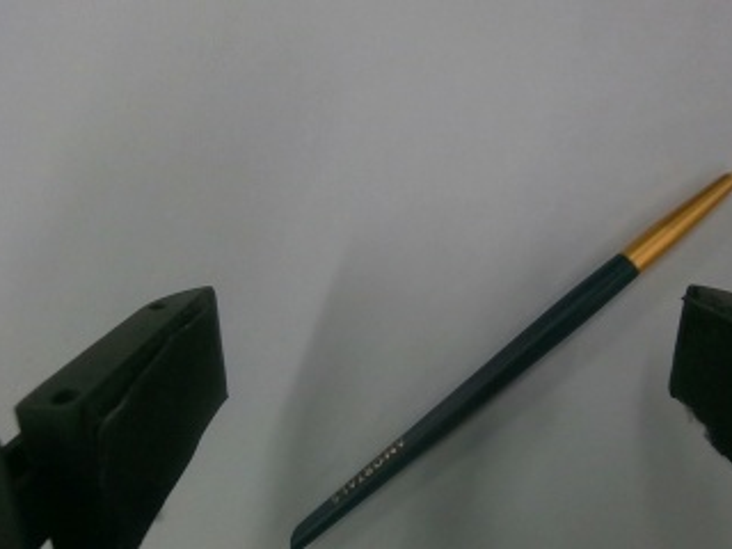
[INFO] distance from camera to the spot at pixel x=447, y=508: 12.1 cm
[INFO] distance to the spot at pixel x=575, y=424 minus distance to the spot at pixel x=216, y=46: -3.5 cm
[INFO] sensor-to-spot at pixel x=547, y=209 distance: 13.1 cm
